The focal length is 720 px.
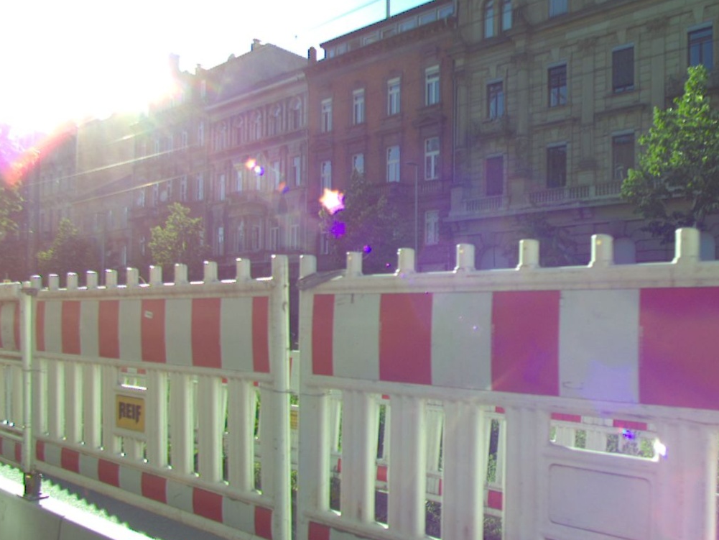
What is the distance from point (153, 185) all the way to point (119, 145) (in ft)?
55.9

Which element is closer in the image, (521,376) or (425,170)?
(521,376)

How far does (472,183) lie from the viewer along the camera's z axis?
3615 cm

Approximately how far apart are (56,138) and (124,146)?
1251 cm

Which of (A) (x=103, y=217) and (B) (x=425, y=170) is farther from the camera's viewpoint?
(A) (x=103, y=217)

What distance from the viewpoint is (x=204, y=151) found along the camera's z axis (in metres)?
55.2

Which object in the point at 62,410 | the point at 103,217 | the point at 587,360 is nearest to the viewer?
the point at 62,410

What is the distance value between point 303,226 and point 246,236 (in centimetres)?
503

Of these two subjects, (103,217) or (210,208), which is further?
(103,217)

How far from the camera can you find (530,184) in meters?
33.4

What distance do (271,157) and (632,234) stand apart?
26.8 metres

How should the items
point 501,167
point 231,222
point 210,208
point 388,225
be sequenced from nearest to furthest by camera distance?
1. point 388,225
2. point 501,167
3. point 231,222
4. point 210,208

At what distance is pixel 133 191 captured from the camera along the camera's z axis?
63.8m

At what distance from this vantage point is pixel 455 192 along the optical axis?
36142 millimetres

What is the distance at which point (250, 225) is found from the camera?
48.7 meters

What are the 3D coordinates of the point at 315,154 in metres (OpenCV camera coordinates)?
(-2.60, -6.92, 45.37)

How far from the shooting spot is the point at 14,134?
1472cm

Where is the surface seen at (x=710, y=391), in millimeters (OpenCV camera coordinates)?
(5944, 1994, 11539)

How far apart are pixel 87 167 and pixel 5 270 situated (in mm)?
33060

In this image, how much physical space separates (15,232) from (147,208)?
48.3 metres

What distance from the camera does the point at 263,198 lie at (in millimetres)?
49418

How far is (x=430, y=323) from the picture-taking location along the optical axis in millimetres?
38412

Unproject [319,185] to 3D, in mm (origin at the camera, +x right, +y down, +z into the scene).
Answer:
(-2351, -5053, 45338)
